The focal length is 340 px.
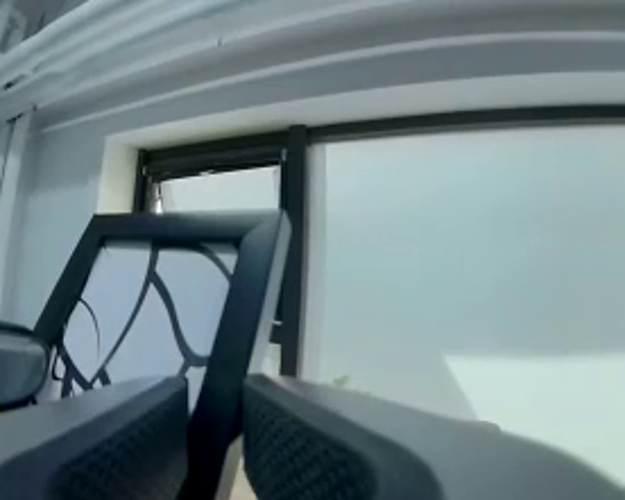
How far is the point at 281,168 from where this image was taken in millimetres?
1473

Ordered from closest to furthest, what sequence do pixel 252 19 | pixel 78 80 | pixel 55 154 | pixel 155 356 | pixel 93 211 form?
1. pixel 155 356
2. pixel 252 19
3. pixel 78 80
4. pixel 93 211
5. pixel 55 154

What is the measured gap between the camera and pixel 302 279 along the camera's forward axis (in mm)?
1415

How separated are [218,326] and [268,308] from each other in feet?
0.063

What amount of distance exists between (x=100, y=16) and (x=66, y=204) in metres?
1.041

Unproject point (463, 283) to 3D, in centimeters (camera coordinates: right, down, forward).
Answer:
(58.3, 13.6, 135.2)

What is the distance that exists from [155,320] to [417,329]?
1.378 metres

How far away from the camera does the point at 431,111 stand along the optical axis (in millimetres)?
1319

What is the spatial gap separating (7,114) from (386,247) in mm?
2114

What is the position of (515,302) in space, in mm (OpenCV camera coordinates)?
(776, 206, 1299)

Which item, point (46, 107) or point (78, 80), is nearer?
point (78, 80)

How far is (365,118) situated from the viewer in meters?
1.398

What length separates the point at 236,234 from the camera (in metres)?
0.132

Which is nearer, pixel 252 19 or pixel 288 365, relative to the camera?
pixel 252 19

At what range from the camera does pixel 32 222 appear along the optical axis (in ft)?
5.022

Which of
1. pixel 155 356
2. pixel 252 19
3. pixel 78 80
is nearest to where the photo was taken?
pixel 155 356

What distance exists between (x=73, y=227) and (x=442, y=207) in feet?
5.605

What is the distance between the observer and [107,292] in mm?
127

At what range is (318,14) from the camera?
96.9cm

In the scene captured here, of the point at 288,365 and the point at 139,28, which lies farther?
the point at 288,365

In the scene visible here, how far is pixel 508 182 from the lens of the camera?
1.321 metres

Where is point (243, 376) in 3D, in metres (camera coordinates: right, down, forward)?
(-0.022, 0.044, 0.114)

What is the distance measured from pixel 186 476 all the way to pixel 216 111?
4.475ft
